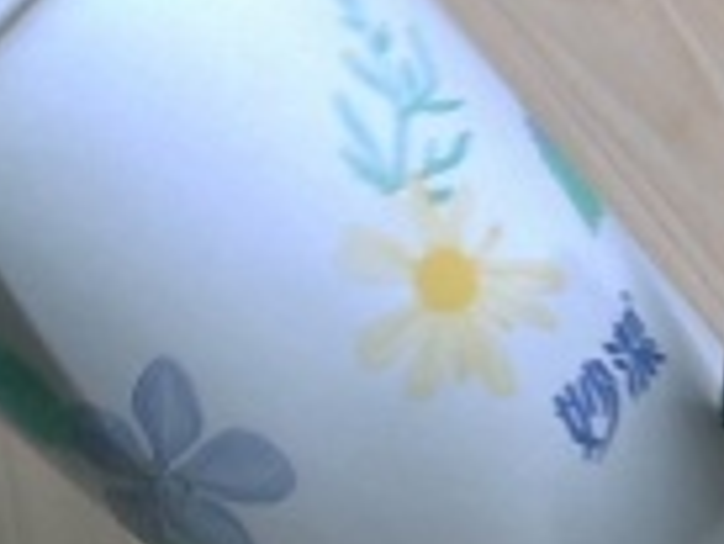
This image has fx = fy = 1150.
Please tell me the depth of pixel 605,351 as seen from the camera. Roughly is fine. 10 centimetres
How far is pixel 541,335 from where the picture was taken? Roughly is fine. 10 centimetres
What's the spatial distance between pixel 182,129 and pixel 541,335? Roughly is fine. 3 centimetres
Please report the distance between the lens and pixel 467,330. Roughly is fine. 9 centimetres
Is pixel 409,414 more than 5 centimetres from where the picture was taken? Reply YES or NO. YES
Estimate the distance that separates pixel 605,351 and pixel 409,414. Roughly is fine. 2 centimetres
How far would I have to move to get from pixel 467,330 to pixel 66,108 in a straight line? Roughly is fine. 4 centimetres
